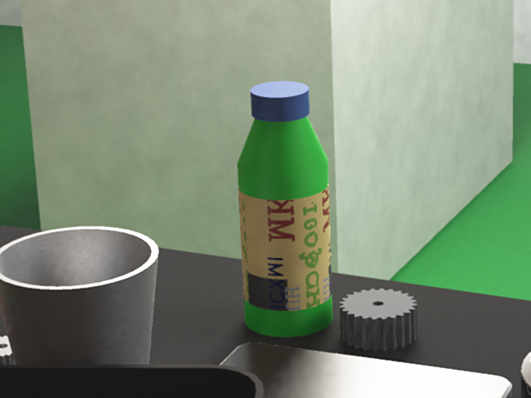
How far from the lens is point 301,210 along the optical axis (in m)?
0.85

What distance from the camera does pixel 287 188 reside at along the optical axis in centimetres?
85.0

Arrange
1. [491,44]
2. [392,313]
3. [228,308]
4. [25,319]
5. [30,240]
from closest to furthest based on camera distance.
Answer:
[25,319] < [30,240] < [392,313] < [228,308] < [491,44]

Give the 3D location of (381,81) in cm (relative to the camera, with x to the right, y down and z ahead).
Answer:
(16.8, -17.1, 242.3)

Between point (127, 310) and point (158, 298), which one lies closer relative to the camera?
point (127, 310)

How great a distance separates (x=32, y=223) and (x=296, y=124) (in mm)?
2050

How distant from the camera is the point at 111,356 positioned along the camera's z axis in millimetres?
759

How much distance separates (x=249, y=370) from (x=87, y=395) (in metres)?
0.10

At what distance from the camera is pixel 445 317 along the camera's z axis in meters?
0.89

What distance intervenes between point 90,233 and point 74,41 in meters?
1.65

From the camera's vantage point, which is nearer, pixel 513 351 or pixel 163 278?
pixel 513 351

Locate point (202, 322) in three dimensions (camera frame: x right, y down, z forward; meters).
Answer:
(-0.034, 0.067, 0.900)

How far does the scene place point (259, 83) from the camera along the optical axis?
91.10 inches

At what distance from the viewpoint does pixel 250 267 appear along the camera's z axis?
0.87 metres

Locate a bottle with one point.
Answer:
(284, 215)

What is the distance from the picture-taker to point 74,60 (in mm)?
2439

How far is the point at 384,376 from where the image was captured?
2.655ft

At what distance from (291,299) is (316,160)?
0.07 meters
